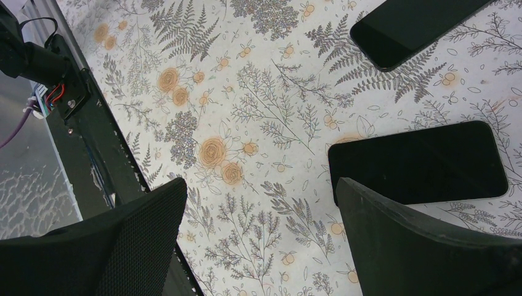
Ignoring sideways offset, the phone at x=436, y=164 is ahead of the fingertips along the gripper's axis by 6.6 centimetres.
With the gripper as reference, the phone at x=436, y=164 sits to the right.
